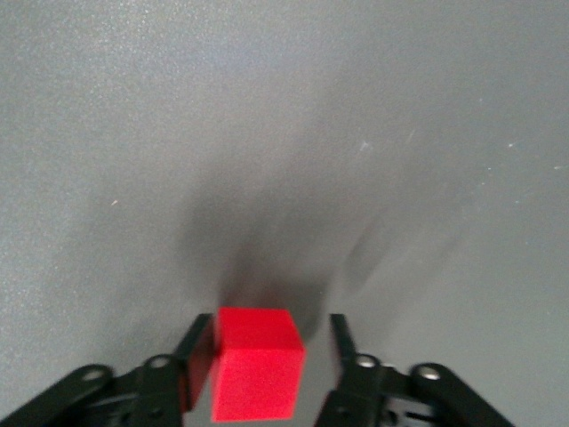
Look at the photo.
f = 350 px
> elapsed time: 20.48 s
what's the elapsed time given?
The elapsed time is 20.48 s.
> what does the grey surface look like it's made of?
It looks like smooth metal or painted plastic with a slightly speckled finish.
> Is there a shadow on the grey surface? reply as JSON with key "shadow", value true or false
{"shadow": true}
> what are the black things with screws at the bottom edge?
gripper fingers
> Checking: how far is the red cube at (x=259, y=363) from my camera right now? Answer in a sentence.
The photo places the red cube at (x=259, y=363) at a depth of 13.1 centimeters.
